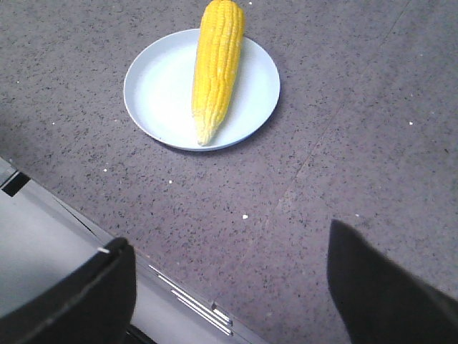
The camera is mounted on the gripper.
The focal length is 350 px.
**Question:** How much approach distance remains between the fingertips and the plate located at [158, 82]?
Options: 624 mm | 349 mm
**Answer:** 349 mm

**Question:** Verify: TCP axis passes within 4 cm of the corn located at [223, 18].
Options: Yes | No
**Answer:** No

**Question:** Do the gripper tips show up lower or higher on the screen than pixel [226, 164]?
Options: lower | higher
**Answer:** lower

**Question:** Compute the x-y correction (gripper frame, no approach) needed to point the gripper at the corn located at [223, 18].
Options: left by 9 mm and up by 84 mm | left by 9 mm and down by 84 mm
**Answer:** left by 9 mm and up by 84 mm

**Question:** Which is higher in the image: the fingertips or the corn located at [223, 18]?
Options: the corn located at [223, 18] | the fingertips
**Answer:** the corn located at [223, 18]

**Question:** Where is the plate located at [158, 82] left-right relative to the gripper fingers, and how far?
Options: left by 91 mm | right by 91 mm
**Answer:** left by 91 mm

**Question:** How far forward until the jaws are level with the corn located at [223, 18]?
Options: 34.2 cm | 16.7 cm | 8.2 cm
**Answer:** 34.2 cm

